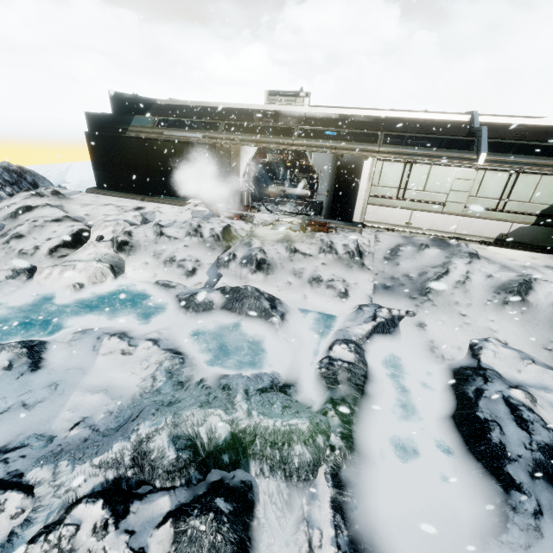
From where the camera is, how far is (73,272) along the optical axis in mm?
8477

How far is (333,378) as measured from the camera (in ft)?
18.5

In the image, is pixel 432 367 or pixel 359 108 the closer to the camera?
pixel 432 367

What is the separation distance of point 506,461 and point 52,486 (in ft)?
21.2

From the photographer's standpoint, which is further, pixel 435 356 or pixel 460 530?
pixel 435 356

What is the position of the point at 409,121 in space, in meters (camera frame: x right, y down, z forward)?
(5.93, -6.93, 12.36)

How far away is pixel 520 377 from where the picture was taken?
6051 mm

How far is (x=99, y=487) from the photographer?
3.55 meters

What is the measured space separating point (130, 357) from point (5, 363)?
217 cm

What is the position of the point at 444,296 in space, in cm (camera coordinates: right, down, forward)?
(493, 60, 812)

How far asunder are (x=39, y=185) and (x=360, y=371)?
63.7 feet

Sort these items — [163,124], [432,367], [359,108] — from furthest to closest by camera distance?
[163,124], [359,108], [432,367]

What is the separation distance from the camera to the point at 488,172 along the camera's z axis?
10164mm

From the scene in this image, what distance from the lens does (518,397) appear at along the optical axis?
5.21 metres

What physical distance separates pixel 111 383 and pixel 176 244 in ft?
18.2

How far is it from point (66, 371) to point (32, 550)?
3.12 m

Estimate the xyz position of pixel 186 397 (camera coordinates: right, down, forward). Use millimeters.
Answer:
(-1626, 2171, 4980)

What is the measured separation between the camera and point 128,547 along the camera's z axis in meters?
3.05

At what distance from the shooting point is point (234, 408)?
460cm

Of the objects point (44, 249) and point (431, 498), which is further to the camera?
point (44, 249)

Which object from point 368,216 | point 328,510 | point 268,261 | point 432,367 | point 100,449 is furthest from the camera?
point 368,216

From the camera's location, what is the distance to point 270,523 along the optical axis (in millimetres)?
3654

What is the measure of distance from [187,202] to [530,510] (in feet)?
46.7
